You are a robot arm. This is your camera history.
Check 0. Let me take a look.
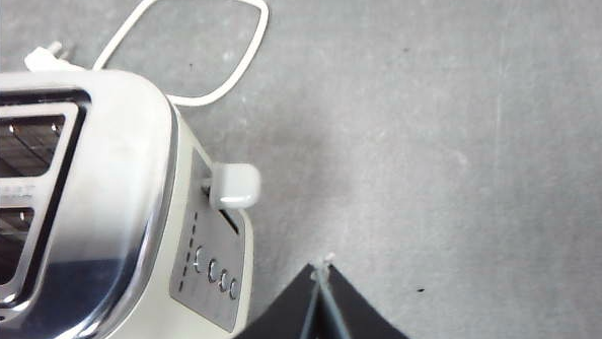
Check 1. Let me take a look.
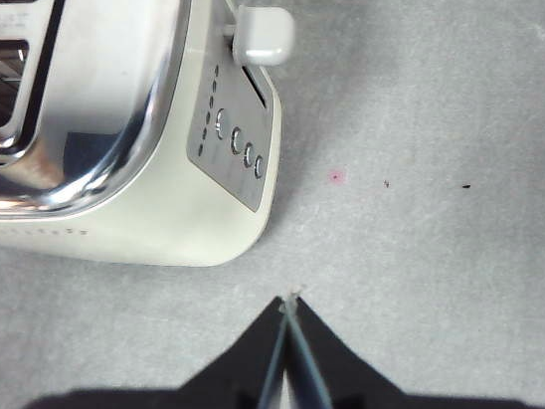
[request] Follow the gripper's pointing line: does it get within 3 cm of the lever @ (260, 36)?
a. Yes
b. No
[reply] b
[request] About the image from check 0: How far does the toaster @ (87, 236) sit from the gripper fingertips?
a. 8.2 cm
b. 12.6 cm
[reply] b
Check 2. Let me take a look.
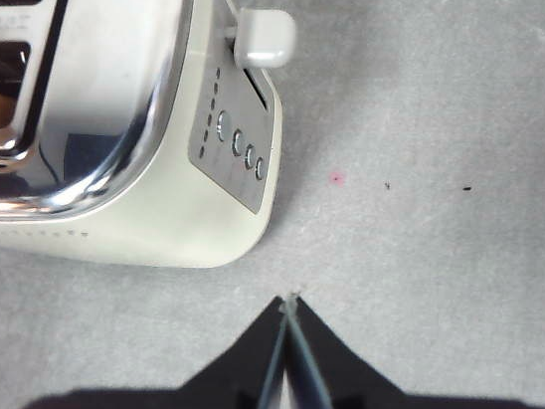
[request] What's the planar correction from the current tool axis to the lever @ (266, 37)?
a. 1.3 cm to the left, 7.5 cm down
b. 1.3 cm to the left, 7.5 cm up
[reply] b
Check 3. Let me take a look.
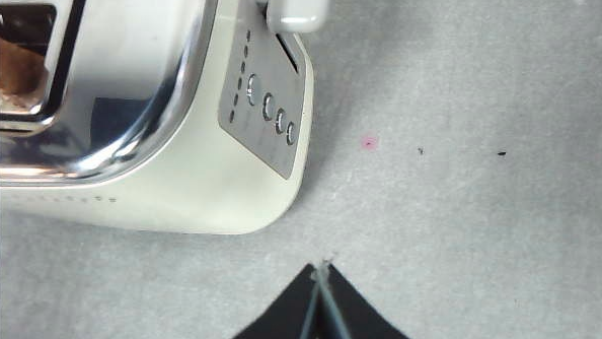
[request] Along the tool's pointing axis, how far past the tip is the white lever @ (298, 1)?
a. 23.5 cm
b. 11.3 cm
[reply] b
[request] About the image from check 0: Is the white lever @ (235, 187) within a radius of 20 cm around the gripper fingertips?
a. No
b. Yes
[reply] b
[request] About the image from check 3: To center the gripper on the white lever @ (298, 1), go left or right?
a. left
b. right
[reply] a
